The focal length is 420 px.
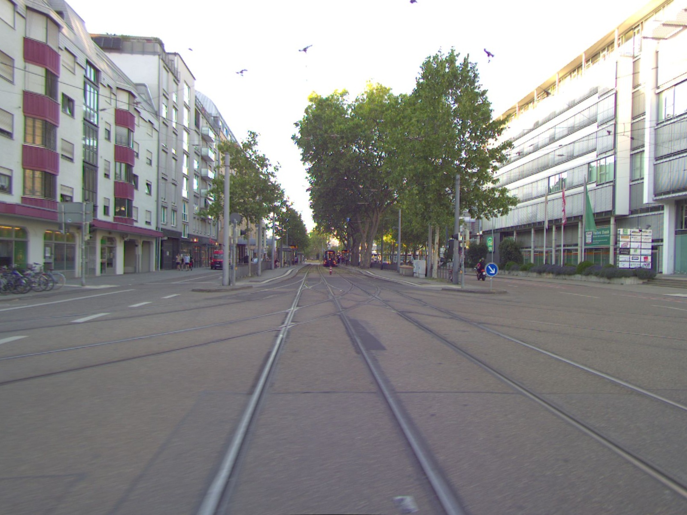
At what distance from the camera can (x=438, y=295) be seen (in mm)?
18207

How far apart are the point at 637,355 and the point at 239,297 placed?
1223cm

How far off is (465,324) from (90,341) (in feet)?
26.3

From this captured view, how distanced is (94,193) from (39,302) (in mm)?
20232

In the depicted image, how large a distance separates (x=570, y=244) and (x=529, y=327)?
5180 centimetres

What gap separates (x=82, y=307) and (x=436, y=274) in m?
24.7

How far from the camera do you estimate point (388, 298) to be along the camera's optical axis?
54.1 feet

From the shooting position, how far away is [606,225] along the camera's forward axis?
155 feet

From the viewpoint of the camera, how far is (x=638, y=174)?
4553 cm

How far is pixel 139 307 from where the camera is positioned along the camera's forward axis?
39.6 feet

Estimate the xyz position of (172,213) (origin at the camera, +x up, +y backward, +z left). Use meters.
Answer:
(4.95, -48.73, 19.77)

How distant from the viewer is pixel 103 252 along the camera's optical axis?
3213cm

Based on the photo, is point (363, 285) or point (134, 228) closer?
point (363, 285)

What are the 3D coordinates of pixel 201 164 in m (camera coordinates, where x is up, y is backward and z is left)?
(12.89, -60.68, 20.45)

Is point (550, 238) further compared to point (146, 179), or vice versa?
point (550, 238)

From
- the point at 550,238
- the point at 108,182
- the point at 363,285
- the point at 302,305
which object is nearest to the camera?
the point at 302,305

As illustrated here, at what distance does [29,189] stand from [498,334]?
2776 cm

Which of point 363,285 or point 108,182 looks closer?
point 363,285

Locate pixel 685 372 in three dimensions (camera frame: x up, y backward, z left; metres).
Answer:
(-1.60, -6.19, -4.96)

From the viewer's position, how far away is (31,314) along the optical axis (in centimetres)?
1036

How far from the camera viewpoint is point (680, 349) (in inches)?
319

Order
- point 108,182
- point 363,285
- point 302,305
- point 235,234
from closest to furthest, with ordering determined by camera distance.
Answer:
point 302,305, point 235,234, point 363,285, point 108,182

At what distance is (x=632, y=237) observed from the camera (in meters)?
33.5
